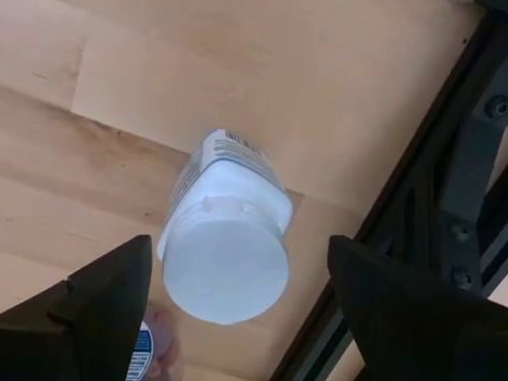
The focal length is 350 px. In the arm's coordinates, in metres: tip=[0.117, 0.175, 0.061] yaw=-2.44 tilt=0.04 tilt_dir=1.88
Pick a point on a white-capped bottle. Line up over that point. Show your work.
White-capped bottle: at (219, 240)
Spot straight below the gripper: (244, 248)
Gap right in the picture ≈ -0.008 m
Gap up in the picture ≈ 0.004 m
Picture right, in the arm's axes = (cos(yaw), sin(yaw)) = (cos(-2.44), sin(-2.44)) = (-0.764, -0.645)
Picture up, in the arm's axes = (-sin(yaw), cos(yaw)) = (0.645, -0.764)
Move = gap right * picture right + gap up * picture up = -0.008 * (-0.764, -0.645) + 0.004 * (0.645, -0.764) = (0.009, 0.002) m
Target = tip + move = (0.117, 0.175) + (0.009, 0.002) = (0.126, 0.177) m
Distance to move = sqrt(0.009^2 + 0.002^2) = 0.009 m
Lined up already (within 0.02 m)? 0.009 < 0.02, so yes
